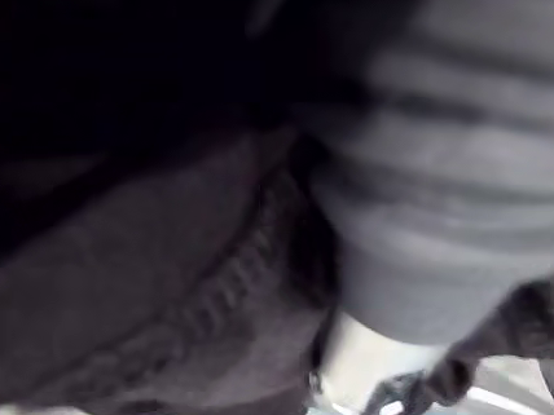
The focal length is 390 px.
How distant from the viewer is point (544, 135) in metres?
0.050

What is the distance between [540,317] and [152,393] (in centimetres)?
11.6

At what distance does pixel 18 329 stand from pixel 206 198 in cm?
3.6

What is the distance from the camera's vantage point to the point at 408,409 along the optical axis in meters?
0.090

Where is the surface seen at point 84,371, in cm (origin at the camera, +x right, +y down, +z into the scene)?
(-3.2, 2.8, 6.2)

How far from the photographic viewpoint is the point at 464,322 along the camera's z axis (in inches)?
2.67

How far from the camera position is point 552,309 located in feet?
0.381

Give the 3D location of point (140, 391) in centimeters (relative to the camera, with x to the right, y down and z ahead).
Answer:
(-2.4, 3.3, 6.6)

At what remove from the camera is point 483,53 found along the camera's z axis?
47 millimetres

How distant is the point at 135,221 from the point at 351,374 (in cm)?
5.3

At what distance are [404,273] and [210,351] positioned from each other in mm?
39

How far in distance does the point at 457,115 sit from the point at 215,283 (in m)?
0.048

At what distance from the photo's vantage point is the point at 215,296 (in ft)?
0.236

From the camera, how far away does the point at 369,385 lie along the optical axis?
7.9 cm

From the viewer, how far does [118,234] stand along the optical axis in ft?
0.214

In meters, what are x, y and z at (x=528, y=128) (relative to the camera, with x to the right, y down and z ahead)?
(0.031, -0.009, 0.050)

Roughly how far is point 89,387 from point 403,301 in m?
0.056

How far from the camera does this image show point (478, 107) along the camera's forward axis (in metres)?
0.050
